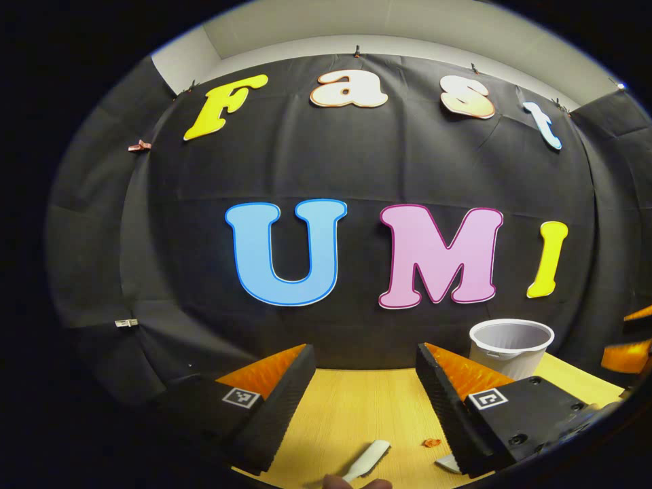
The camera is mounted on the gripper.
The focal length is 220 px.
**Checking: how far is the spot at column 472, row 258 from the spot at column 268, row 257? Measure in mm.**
527

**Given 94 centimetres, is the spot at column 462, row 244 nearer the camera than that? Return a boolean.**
true

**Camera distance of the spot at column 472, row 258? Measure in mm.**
471

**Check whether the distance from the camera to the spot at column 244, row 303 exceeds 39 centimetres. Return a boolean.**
true

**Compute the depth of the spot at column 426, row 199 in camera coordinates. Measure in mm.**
478

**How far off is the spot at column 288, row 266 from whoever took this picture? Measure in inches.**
20.9

